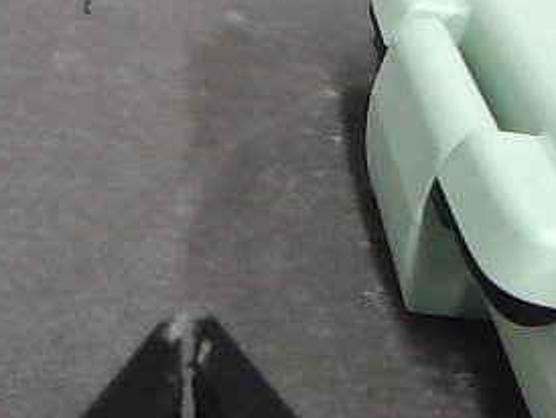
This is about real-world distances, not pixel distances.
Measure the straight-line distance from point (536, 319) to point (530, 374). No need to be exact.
Approx. 0.03 meters.
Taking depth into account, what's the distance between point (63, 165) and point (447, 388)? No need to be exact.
Approx. 0.16 meters.
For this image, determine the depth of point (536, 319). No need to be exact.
Approx. 0.24 meters.
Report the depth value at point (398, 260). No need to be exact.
Approx. 0.32 meters.
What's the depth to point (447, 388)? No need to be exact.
Approx. 0.29 meters.
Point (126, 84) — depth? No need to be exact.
Approx. 0.40 meters.
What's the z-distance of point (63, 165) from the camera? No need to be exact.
Approx. 0.34 meters.
